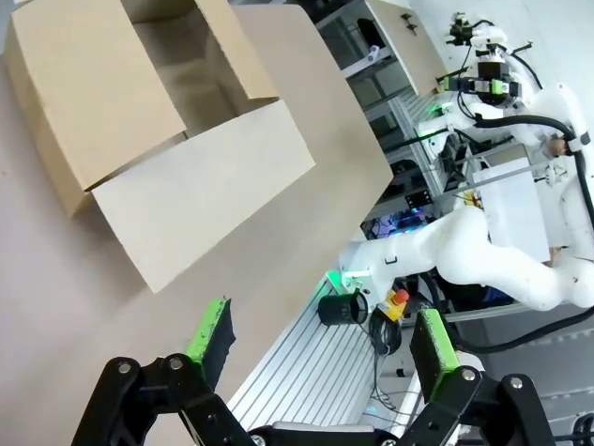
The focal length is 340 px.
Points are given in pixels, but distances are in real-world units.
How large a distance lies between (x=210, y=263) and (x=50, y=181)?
0.851 feet

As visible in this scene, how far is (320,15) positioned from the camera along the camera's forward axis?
2414 millimetres

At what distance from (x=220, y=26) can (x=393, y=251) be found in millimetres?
632

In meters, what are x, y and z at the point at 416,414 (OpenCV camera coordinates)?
(0.347, 0.556, 0.841)

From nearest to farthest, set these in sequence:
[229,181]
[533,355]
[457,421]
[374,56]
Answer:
[457,421] < [229,181] < [374,56] < [533,355]

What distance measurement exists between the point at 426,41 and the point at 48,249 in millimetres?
2432

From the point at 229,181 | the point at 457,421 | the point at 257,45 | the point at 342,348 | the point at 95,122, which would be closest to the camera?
the point at 457,421

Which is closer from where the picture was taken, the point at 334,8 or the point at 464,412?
the point at 464,412

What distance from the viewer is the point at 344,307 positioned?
0.81 metres

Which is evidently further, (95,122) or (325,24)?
(325,24)

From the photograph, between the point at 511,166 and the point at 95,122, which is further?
the point at 511,166

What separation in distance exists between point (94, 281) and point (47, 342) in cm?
9.9

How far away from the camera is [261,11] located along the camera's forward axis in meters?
0.73

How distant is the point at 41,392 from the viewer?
0.905 ft

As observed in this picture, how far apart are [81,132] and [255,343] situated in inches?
15.53

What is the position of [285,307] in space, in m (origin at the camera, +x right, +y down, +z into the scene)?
(-0.020, 0.147, 0.581)

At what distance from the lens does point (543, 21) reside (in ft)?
6.57

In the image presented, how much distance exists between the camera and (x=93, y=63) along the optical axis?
0.977ft

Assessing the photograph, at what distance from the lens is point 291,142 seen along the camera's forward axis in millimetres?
525

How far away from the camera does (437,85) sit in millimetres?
1845

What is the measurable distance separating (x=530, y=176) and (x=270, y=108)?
1.64 m

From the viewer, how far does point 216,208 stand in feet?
1.31

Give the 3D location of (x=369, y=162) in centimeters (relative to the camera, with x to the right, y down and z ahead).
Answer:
(19.6, -16.3, 90.2)
